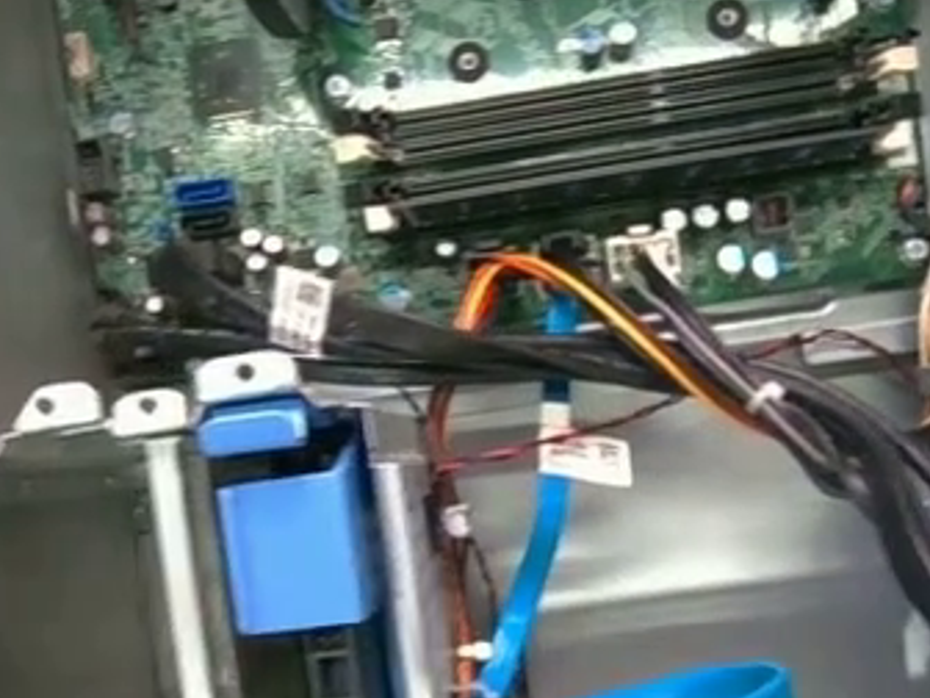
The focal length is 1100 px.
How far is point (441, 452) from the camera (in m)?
0.271
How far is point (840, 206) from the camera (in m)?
0.314
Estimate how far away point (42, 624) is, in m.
0.269
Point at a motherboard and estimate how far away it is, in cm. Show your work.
Pixel: (377, 54)
Edge pixels: (67, 73), (912, 73)
Apparent size = 912 - 67 = 845 px
Physical size: about 24.1 cm
Distance = focal length * physical size / apparent size = 1100 * 24.1 / 845 = 31.4 cm
